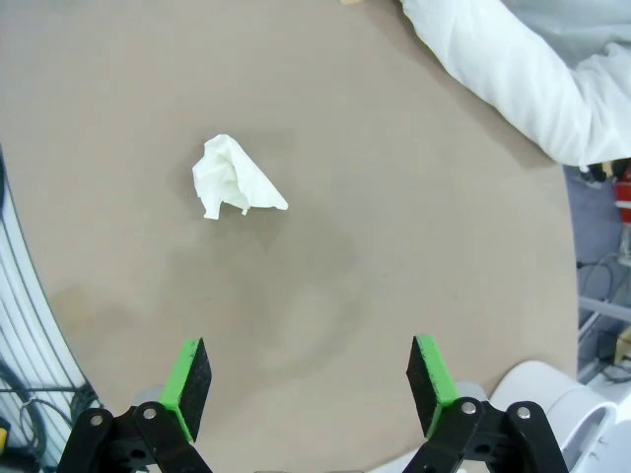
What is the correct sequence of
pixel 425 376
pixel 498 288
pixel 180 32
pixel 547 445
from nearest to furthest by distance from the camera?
1. pixel 547 445
2. pixel 425 376
3. pixel 180 32
4. pixel 498 288

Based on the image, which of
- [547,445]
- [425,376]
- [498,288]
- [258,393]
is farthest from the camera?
[498,288]

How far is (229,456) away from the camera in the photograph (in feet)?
1.095

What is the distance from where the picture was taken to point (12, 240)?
14.76 inches

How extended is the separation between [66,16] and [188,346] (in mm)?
347

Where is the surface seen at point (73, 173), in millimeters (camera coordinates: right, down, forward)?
(-217, -63, 264)

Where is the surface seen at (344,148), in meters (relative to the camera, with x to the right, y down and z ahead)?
(0.025, -0.085, 0.312)

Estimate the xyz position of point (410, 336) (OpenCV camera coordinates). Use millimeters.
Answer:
(97, 95, 354)

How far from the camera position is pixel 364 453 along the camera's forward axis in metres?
0.367

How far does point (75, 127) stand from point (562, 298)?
1.944 ft

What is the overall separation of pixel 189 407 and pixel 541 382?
1.329 feet

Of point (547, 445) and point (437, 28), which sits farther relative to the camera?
point (437, 28)

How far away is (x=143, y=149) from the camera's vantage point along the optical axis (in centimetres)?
27.6

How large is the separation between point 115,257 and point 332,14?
0.299 metres

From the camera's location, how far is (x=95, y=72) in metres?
0.254

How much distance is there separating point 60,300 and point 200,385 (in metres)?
0.258

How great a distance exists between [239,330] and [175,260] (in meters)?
0.086

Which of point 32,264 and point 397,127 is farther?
point 32,264

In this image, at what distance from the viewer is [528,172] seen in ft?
1.179

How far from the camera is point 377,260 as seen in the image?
1.094 ft

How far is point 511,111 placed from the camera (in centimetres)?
31.6

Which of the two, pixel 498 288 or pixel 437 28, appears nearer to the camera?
pixel 437 28

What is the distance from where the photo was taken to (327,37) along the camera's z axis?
11.54 inches
